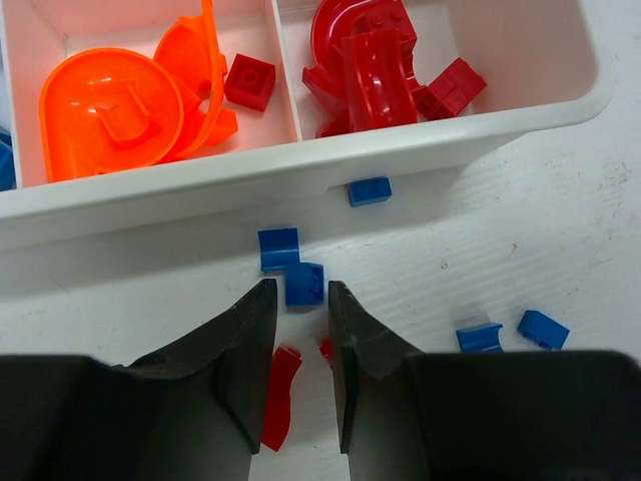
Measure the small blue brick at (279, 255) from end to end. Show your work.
Physical size ≈ 1.6 cm
Endpoints: (277, 230), (281, 270)
Size in the image = √((281 - 277)² + (270 - 230)²) = 40 px
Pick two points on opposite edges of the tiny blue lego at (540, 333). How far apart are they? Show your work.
Physical size ≈ 1.2 cm
Endpoints: (535, 342), (550, 318)
Size in the image = √((550 - 535)² + (342 - 318)²) = 28 px
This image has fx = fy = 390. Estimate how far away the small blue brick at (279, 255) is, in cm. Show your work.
Depth = focal length · physical size / size in the image = 390 · 1.6 / 40 = 15.6 cm
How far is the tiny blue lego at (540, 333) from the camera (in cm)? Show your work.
Depth = focal length · physical size / size in the image = 390 · 1.2 / 28 = 16.7 cm
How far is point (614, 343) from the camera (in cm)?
16.6
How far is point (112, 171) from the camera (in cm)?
13.7
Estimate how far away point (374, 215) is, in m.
0.166
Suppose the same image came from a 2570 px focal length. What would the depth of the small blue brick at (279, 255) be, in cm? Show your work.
Depth = focal length · physical size / size in the image = 2570 · 1.6 / 40 = 102.8 cm
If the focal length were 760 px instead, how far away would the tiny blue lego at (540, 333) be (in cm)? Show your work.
Depth = focal length · physical size / size in the image = 760 · 1.2 / 28 = 32.6 cm
